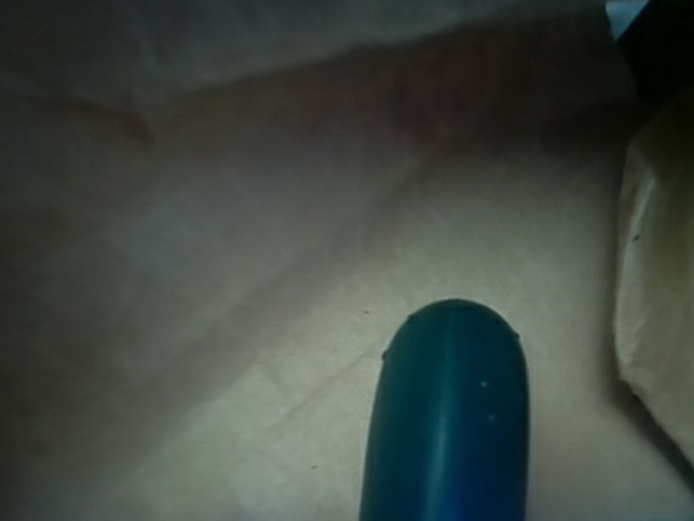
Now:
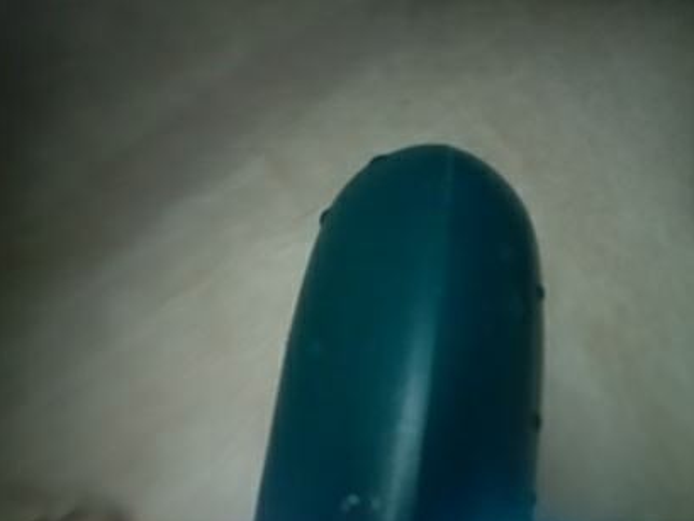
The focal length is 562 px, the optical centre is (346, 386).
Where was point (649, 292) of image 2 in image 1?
[559, 452]
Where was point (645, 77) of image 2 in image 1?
[550, 278]
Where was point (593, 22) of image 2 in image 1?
[507, 236]
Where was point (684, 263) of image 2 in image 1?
[585, 428]
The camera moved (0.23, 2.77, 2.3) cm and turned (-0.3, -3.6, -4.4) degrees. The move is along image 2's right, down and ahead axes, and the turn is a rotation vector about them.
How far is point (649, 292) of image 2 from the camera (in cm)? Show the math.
Same point in image 1: (559, 452)
Lens distortion: too large to triangulate
Estimated depth ≈ 7.6 cm
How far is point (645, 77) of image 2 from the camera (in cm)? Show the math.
Same point in image 1: (550, 278)
Lens distortion: too large to triangulate
Estimated depth ≈ 7.8 cm
